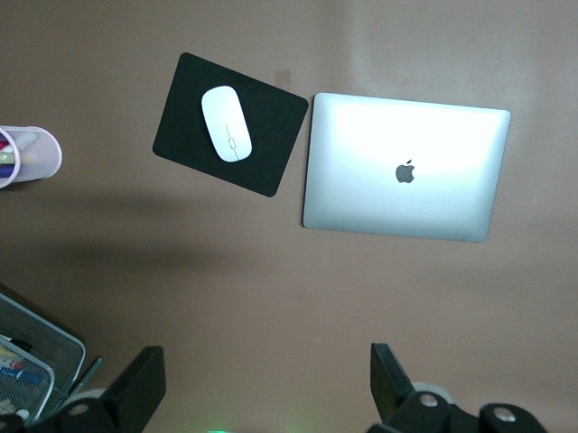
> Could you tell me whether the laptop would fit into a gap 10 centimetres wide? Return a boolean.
False
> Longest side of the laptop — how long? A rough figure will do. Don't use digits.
Thirty centimetres.
